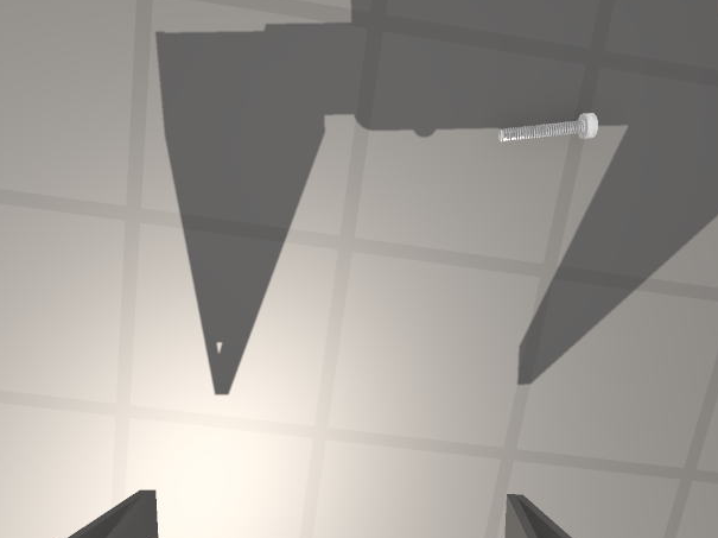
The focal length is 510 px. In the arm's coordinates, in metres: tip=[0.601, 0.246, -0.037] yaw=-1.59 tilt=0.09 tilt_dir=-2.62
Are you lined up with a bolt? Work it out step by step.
Bolt: at (558, 128)
Spot straight below the gripper: (336, 437)
Gap right in the image: about 0.051 m
Gap up in the image: about 0.079 m
Image right, in the arm's axes = (cos(yaw), sin(yaw)) = (cos(-1.59), sin(-1.59)) = (-0.019, -1.000)
Image up, in the arm's axes = (-sin(yaw), cos(yaw)) = (1.000, -0.019)
Move = gap right * image right + gap up * image up = 0.051 * (-0.019, -1.000) + 0.079 * (1.000, -0.019) = (0.078, -0.053) m
Target = tip + move = (0.601, 0.246) + (0.078, -0.053) = (0.679, 0.193) m
Distance to move = sqrt(0.078^2 + (-0.053)^2) = 0.094 m
Lined up (within 0.02 m)? 0.094 >= 0.02, so no
